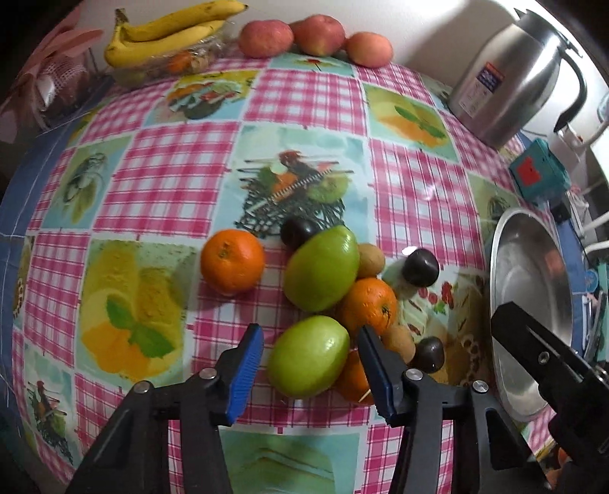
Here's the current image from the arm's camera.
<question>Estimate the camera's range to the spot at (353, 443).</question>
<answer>5.1 inches</answer>
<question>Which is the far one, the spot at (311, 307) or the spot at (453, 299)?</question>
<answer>the spot at (453, 299)</answer>
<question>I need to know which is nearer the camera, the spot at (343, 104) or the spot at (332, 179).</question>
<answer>the spot at (332, 179)</answer>
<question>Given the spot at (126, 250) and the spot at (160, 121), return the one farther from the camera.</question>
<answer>the spot at (160, 121)</answer>
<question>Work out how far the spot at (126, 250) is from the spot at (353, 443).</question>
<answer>8.9 inches</answer>
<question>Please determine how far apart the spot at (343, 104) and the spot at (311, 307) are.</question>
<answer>8.7 inches</answer>
